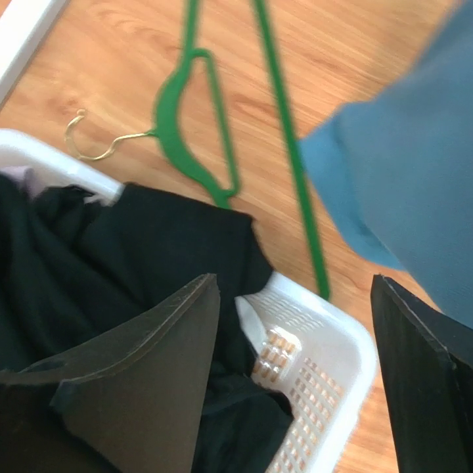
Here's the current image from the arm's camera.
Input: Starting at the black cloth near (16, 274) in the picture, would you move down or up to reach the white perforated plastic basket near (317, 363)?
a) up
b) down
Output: b
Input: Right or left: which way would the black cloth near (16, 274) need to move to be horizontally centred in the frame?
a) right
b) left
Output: a
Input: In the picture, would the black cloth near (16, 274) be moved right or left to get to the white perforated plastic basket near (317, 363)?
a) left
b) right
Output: b
